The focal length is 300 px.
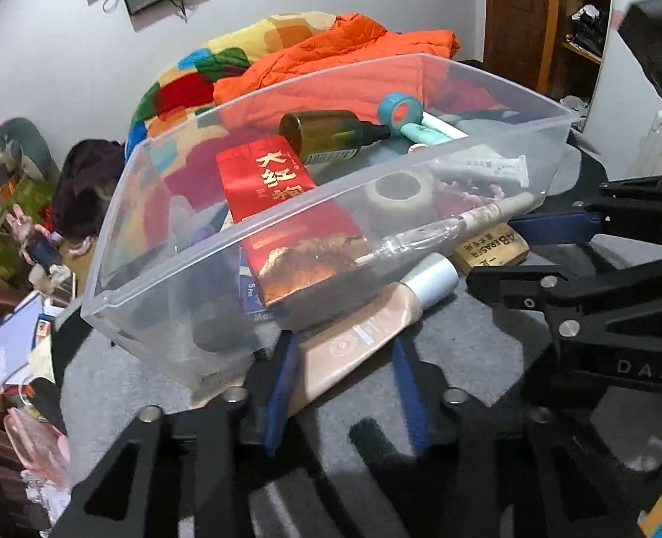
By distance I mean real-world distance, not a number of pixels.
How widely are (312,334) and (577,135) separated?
12.72 inches

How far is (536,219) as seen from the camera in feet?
0.426

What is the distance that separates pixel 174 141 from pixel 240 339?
0.158 metres

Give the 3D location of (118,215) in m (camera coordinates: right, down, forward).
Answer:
(-0.104, -0.025, 0.114)

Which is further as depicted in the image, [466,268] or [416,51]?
[416,51]

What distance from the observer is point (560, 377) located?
6.6 cm

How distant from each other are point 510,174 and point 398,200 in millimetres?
71

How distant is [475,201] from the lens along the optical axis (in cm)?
12.7

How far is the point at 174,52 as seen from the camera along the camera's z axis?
1.044 meters

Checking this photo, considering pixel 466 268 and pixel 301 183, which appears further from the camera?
pixel 301 183

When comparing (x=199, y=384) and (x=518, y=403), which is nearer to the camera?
(x=518, y=403)

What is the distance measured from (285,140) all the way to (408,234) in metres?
0.121

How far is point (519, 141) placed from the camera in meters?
0.105

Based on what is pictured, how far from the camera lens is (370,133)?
0.718 feet

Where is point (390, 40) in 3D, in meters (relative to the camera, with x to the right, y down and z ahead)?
(0.119, -0.487, 0.479)

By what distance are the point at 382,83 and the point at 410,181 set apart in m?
0.175

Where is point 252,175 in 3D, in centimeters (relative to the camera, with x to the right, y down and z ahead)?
(-4.8, -5.7, 16.9)

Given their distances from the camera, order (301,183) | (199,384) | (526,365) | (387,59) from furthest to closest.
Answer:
(387,59)
(301,183)
(199,384)
(526,365)

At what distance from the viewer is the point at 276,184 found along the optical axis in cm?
16.5

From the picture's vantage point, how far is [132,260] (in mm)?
116

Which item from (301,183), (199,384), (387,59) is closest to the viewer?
(199,384)

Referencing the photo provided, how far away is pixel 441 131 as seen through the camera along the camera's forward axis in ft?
0.723

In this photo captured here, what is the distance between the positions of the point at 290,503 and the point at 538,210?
0.222 meters
